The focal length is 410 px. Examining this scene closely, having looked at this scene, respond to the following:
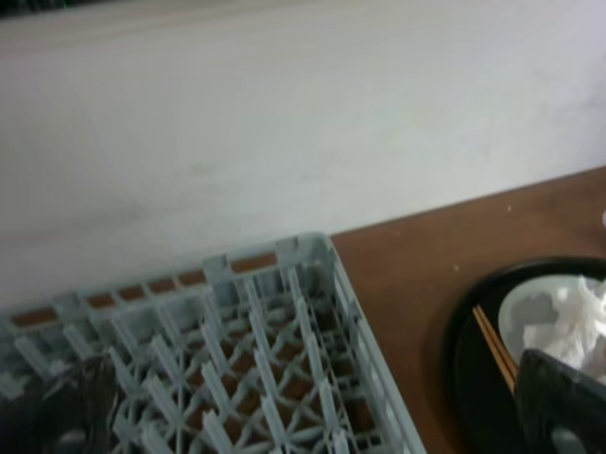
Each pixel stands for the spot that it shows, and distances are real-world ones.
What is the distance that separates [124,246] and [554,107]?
2.382 ft

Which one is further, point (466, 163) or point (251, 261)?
point (466, 163)

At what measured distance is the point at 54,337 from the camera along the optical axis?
0.523 meters

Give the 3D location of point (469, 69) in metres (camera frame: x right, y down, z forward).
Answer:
(0.246, -0.233, 0.594)

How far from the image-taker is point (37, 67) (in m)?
0.490

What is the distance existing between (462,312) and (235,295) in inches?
11.94

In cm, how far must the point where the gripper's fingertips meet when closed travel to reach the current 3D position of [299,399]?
39.2

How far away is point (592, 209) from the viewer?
65.3 centimetres

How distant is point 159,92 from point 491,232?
53.0 cm

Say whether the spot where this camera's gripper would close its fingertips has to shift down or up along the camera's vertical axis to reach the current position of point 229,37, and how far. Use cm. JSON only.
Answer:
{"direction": "up", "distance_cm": 27.0}

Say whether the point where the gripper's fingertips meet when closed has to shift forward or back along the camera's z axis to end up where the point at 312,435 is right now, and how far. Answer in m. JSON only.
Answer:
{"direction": "forward", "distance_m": 0.316}

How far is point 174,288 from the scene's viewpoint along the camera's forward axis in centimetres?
55.3

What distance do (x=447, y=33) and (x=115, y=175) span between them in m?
0.501

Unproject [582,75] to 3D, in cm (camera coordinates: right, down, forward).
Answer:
(45.2, -24.6, 63.7)

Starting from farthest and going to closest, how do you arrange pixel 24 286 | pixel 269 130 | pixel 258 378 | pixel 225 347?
1. pixel 24 286
2. pixel 269 130
3. pixel 225 347
4. pixel 258 378

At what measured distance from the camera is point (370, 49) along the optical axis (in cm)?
55.2

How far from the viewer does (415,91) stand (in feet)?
1.955

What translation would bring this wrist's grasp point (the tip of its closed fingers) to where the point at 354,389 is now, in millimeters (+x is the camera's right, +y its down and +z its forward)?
(53, 142, 346)

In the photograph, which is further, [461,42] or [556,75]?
[556,75]

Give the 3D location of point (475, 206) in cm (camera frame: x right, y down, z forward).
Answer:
(30.5, -3.7, 71.1)

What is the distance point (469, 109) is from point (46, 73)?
0.579 meters

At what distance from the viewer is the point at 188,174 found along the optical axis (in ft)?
1.948

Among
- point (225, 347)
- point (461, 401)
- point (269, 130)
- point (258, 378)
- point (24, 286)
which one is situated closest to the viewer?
point (461, 401)

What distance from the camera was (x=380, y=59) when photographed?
0.562 meters

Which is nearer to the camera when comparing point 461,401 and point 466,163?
point 461,401

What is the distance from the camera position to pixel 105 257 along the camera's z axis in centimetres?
63.7

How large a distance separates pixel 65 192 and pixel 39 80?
5.84 inches
